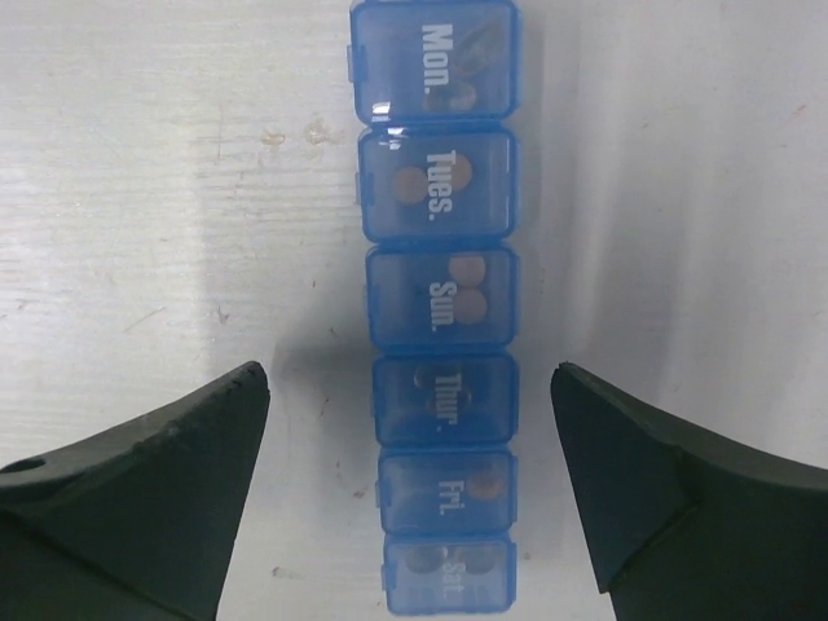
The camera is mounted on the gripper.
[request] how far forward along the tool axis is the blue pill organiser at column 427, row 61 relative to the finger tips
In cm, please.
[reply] 3.8
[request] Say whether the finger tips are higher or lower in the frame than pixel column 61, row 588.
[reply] higher
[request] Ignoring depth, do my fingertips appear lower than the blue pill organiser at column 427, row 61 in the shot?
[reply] yes
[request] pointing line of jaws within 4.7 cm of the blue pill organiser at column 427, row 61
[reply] no
